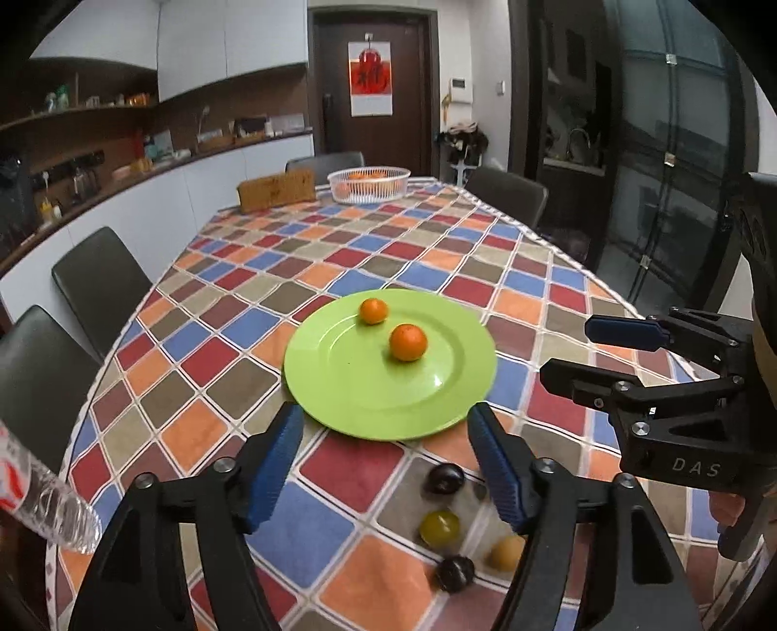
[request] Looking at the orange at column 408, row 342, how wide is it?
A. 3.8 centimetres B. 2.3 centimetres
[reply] A. 3.8 centimetres
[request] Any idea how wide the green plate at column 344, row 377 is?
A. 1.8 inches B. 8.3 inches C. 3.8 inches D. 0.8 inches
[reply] B. 8.3 inches
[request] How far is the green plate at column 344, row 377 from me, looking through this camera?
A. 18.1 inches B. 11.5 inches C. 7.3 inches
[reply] B. 11.5 inches
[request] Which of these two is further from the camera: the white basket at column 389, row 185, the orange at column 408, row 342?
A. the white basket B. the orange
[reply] A. the white basket
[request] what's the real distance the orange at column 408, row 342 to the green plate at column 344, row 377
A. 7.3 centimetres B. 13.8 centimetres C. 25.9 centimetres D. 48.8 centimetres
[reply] A. 7.3 centimetres
